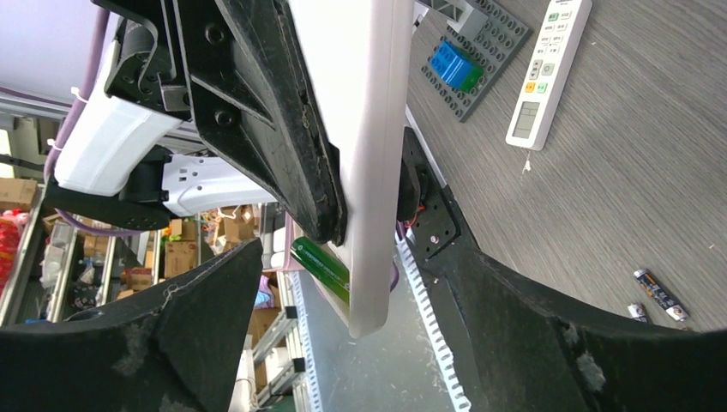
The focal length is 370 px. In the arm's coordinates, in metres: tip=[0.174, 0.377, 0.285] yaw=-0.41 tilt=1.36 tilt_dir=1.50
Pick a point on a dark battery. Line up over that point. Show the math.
Dark battery: pixel (655, 291)
Going straight down, the gripper lands at: (357, 249)
Offset right in the picture: about 0.009 m
Offset up in the picture: about -0.007 m
Picture right, in the arm's axes = (cos(yaw), sin(yaw)) = (cos(-0.41), sin(-0.41)) = (0.917, -0.399)
Picture up, in the arm's axes = (-sin(yaw), cos(yaw)) = (0.399, 0.917)
Move = offset right * picture right + offset up * picture up = 0.009 * (0.917, -0.399) + (-0.007) * (0.399, 0.917) = (0.005, -0.010) m
Goal = tip + move = (0.174, 0.377) + (0.005, -0.010) = (0.179, 0.367) m
Distance to move = sqrt(0.005^2 + (-0.010)^2) = 0.011 m
Already lined up (within 0.02 m)? 0.011 < 0.02, so yes
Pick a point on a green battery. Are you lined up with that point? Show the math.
Green battery: pixel (324, 266)
Going straight down, the gripper lands at: (357, 249)
Offset right in the picture: about 0.004 m
Offset up in the picture: about -0.009 m
Picture right, in the arm's axes = (cos(yaw), sin(yaw)) = (cos(-0.41), sin(-0.41)) = (0.917, -0.399)
Picture up, in the arm's axes = (-sin(yaw), cos(yaw)) = (0.399, 0.917)
Move = offset right * picture right + offset up * picture up = 0.004 * (0.917, -0.399) + (-0.009) * (0.399, 0.917) = (0.000, -0.010) m
Goal = tip + move = (0.174, 0.377) + (0.000, -0.010) = (0.174, 0.367) m
Distance to move = sqrt(0.000^2 + (-0.010)^2) = 0.010 m
Lined up (within 0.02 m)? 0.010 < 0.02, so yes
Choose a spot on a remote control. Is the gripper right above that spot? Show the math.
Remote control: pixel (567, 16)
Going straight down, the gripper lands at: (357, 249)
Offset right in the picture: about -0.006 m (measured parallel to the ground, though from here the point appears right of the landing spot)
Offset up in the picture: about 0.249 m
Picture right, in the arm's axes = (cos(yaw), sin(yaw)) = (cos(-0.41), sin(-0.41)) = (0.917, -0.399)
Picture up, in the arm's axes = (-sin(yaw), cos(yaw)) = (0.399, 0.917)
Move = offset right * picture right + offset up * picture up = -0.006 * (0.917, -0.399) + 0.249 * (0.399, 0.917) = (0.094, 0.231) m
Goal = tip + move = (0.174, 0.377) + (0.094, 0.231) = (0.268, 0.608) m
Distance to move = sqrt(0.094^2 + 0.231^2) = 0.249 m
Lined up (within 0.02 m)? 0.249 >= 0.02, so no
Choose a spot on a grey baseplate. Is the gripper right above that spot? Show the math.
Grey baseplate: pixel (495, 45)
Going straight down, the gripper lands at: (357, 249)
Offset right in the picture: about -0.092 m (measured parallel to the ground, though from here the point appears right of the landing spot)
Offset up in the picture: about 0.282 m
Picture right, in the arm's axes = (cos(yaw), sin(yaw)) = (cos(-0.41), sin(-0.41)) = (0.917, -0.399)
Picture up, in the arm's axes = (-sin(yaw), cos(yaw)) = (0.399, 0.917)
Move = offset right * picture right + offset up * picture up = -0.092 * (0.917, -0.399) + 0.282 * (0.399, 0.917) = (0.028, 0.295) m
Goal = tip + move = (0.174, 0.377) + (0.028, 0.295) = (0.202, 0.672) m
Distance to move = sqrt(0.028^2 + 0.295^2) = 0.296 m
Lined up (within 0.02 m)? 0.296 >= 0.02, so no
